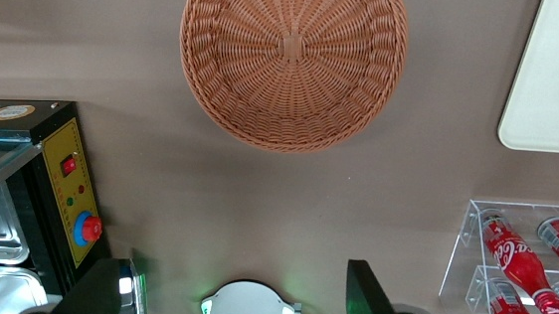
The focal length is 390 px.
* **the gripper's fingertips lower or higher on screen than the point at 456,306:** higher
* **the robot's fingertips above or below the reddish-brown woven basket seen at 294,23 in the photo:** below
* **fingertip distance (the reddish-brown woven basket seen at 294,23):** 424 mm
